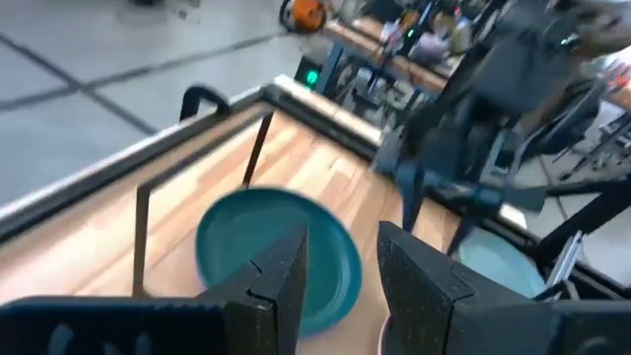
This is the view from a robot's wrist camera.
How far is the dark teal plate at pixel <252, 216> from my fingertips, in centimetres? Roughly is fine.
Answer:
31 cm
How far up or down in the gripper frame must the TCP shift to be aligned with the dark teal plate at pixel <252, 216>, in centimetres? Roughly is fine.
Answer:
13 cm down
